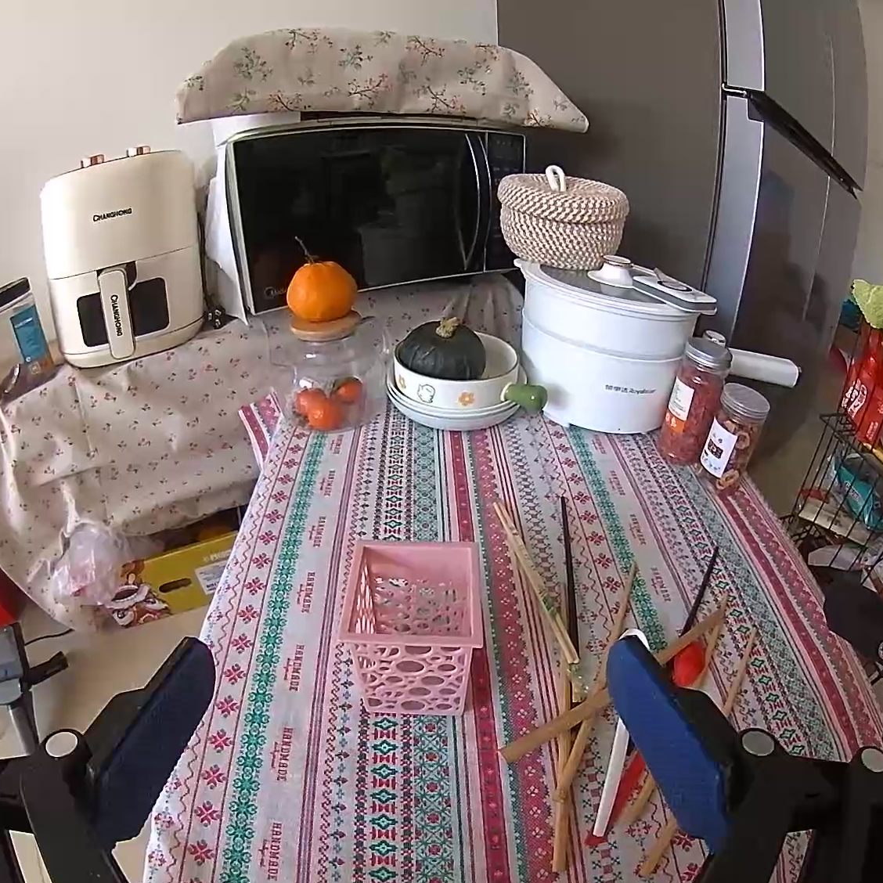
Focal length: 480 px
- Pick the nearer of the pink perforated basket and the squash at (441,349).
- the pink perforated basket
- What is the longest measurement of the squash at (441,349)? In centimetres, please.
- around 10.5 centimetres
